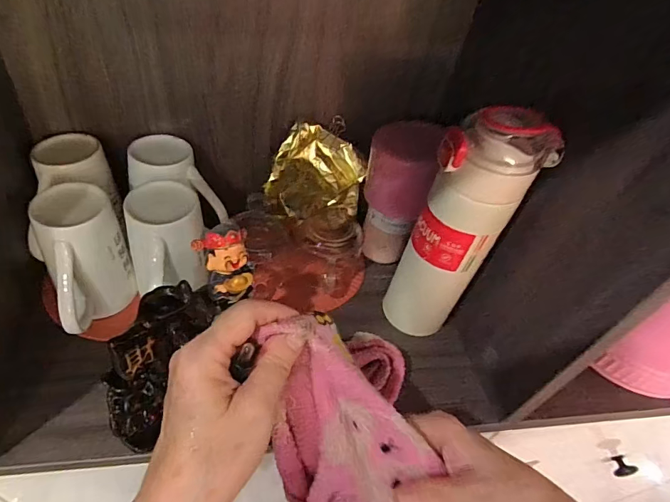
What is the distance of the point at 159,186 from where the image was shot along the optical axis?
1.194 feet

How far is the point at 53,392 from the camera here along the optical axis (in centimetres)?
35.9

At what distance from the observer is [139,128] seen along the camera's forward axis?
43.0 centimetres

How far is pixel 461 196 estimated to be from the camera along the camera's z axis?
34.6 centimetres

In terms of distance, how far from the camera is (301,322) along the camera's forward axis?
0.24m

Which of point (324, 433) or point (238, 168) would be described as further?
point (238, 168)

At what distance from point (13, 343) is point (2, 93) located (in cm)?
22.5

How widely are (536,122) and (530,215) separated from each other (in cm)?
7.8

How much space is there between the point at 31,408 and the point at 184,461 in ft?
0.83

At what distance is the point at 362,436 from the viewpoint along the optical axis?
26.2 cm

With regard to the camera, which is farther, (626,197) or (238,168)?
(238,168)

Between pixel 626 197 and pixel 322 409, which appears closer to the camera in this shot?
pixel 322 409

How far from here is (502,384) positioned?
0.40m

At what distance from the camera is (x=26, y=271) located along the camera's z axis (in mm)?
366

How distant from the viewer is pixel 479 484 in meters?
0.27

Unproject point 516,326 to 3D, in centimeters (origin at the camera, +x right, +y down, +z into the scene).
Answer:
(15.2, 6.6, 38.6)

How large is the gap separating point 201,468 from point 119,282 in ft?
0.88

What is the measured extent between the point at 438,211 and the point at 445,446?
0.18m

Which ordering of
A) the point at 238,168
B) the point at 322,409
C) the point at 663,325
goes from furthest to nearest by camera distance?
1. the point at 238,168
2. the point at 663,325
3. the point at 322,409

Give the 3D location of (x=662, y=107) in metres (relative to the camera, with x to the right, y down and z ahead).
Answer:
(0.180, -0.079, 0.270)

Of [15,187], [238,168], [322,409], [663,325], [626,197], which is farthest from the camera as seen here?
[238,168]

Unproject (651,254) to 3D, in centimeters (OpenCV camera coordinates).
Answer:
(18.0, 0.3, 27.3)

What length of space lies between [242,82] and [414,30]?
0.17 meters
